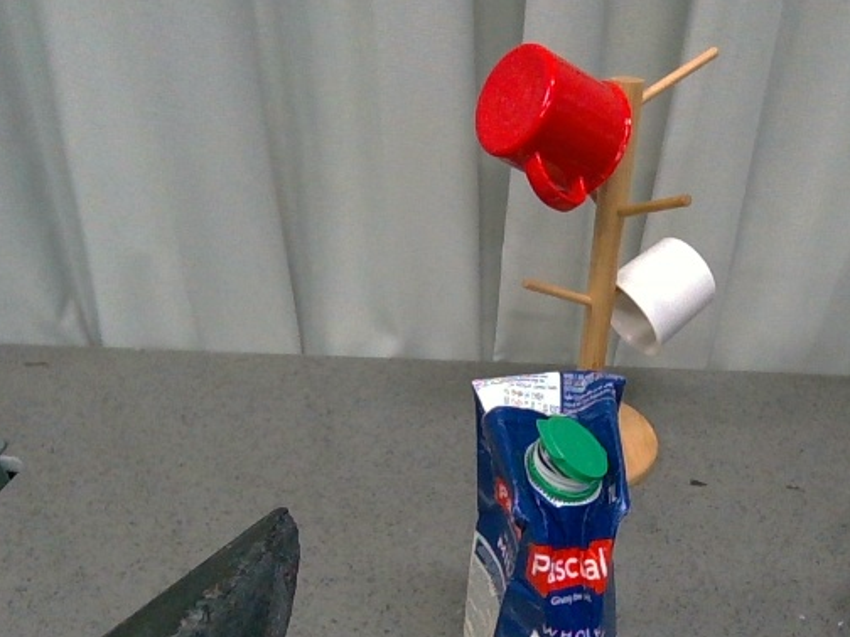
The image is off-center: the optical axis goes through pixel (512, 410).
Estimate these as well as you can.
1. In centimeters, what is the displacement from the camera's optical center to the cup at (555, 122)? Use the axes x right, y down, z forward.
2.4, -16.4, 38.1
